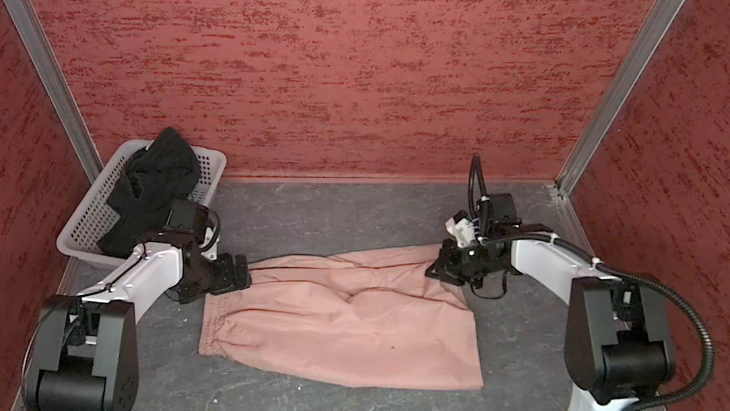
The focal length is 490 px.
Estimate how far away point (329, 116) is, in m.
1.115
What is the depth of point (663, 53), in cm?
94.6
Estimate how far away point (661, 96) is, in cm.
94.7
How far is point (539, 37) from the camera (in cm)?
97.0
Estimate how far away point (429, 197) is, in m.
1.208
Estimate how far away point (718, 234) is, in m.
0.808
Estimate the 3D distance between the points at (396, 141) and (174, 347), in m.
0.684
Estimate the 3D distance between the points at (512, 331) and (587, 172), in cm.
49.4
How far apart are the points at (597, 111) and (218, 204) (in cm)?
89.4
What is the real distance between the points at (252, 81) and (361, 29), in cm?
25.5
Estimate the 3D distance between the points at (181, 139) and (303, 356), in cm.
59.0
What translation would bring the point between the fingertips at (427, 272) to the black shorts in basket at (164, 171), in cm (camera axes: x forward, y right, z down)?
13.1, -57.4, -22.1
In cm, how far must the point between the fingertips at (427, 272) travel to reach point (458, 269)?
10.6
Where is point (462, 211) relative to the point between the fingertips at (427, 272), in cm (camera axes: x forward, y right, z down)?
-3.4, 6.1, -12.4
